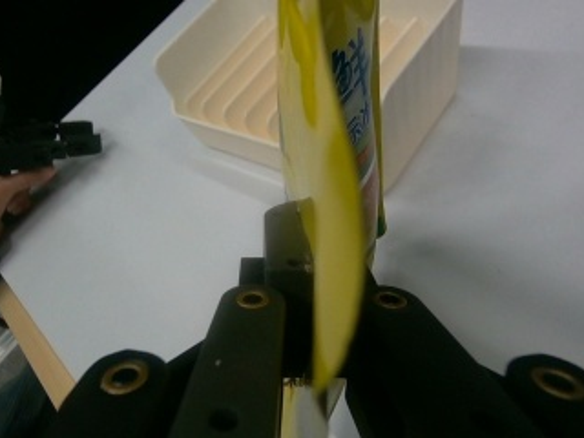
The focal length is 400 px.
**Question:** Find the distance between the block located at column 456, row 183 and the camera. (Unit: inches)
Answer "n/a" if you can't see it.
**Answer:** n/a

